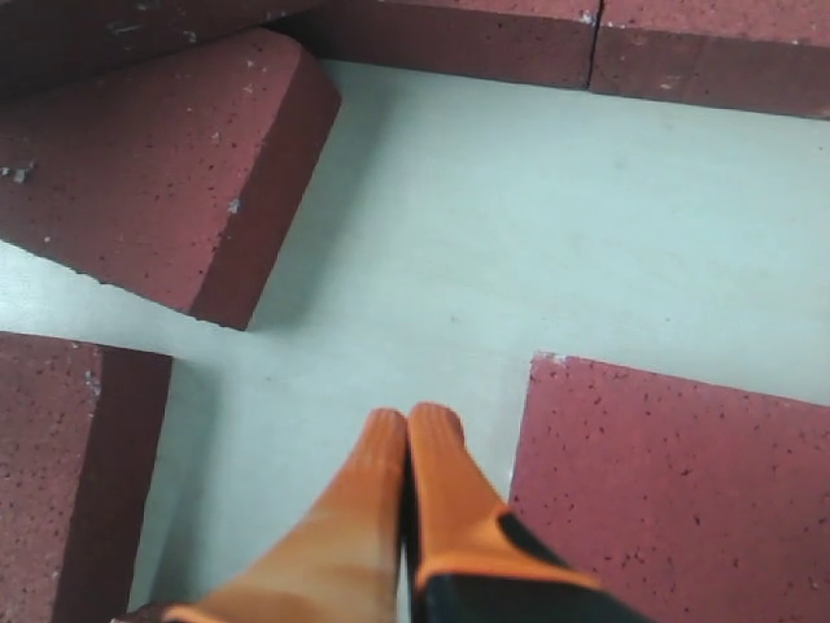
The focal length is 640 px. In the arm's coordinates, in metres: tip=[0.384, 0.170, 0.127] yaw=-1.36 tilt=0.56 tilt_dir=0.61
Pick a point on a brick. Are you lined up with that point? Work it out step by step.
Brick: pixel (165, 184)
Spot straight below the gripper: (487, 416)
Offset right in the image ≈ -0.124 m
Offset up in the image ≈ 0.089 m
Image right, in the arm's axes = (cos(yaw), sin(yaw)) = (cos(-1.36), sin(-1.36)) = (0.209, -0.978)
Image up, in the arm's axes = (-sin(yaw), cos(yaw)) = (0.978, 0.209)
Move = offset right × image right + offset up × image up = -0.124 × (0.209, -0.978) + 0.089 × (0.978, 0.209) = (0.061, 0.140) m
Target = tip + move = (0.384, 0.170) + (0.061, 0.140) = (0.445, 0.310) m
Distance to move = √(0.061² + 0.140²) = 0.153 m
Lined up (within 0.02 m)? 0.153 ≥ 0.02, so no
